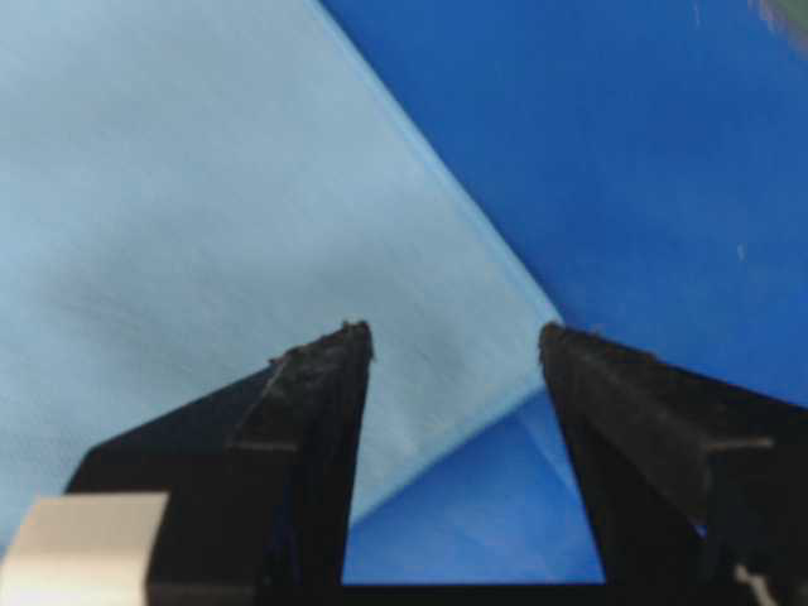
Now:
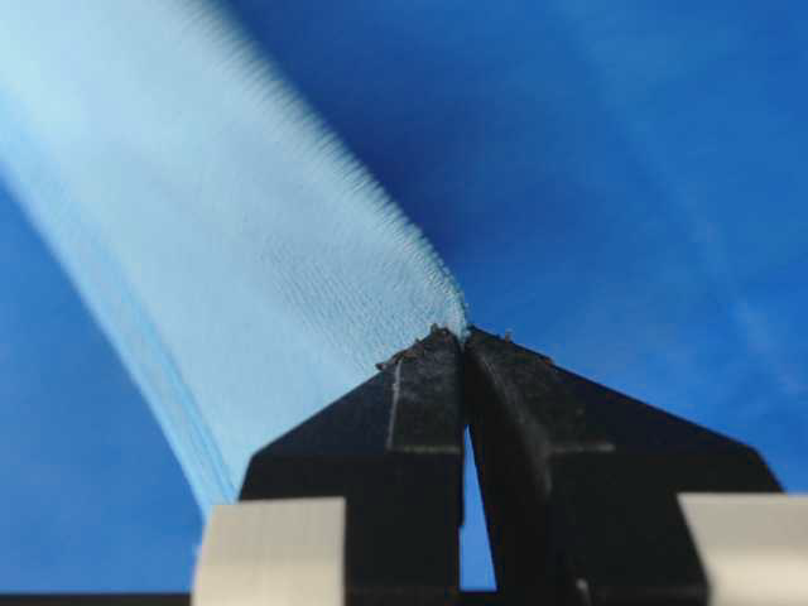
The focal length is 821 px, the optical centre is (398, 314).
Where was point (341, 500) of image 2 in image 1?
on the gripper
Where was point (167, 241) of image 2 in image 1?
out of view
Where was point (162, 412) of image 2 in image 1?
out of view
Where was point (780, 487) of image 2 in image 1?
on the gripper
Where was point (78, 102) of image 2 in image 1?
out of view
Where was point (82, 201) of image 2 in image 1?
out of view
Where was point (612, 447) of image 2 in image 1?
on the gripper
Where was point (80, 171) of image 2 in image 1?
out of view
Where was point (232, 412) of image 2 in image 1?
out of view
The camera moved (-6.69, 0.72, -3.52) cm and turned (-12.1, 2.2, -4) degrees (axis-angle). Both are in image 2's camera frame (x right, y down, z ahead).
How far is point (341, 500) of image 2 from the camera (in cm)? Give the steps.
In image 1: it moves with the camera, so can't triangulate
Estimated depth: about 7.8 cm
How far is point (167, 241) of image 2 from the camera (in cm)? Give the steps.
In image 1: out of view, so can't triangulate
Estimated depth: about 25.7 cm
